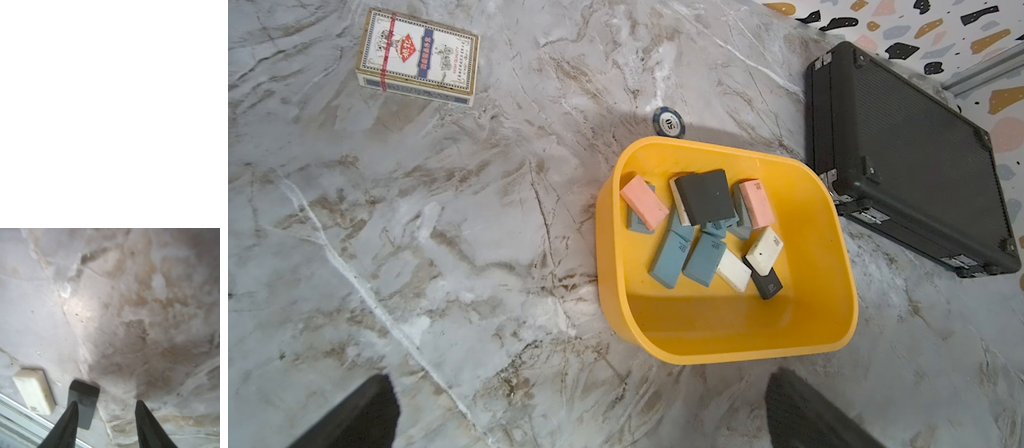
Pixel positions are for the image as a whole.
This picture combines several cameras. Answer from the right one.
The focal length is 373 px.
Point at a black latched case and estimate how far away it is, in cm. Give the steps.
Position in the image: (908, 161)
Edge pixels: (805, 101), (1015, 238)
Span in the image = sqrt((1015 - 805)**2 + (238 - 101)**2) = 251 px
Actual span ~ 31.6 cm
Distance from the camera = focal length * actual span / span in the image = 373 * 31.6 / 251 = 47.0 cm
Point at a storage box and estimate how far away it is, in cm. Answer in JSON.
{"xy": [718, 323], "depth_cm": 35.0}
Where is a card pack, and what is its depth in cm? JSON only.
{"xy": [419, 57], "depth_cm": 30.5}
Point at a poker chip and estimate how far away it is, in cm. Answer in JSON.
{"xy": [668, 121], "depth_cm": 40.5}
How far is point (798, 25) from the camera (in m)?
0.587
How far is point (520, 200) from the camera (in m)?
0.319
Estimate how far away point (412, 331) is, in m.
0.262
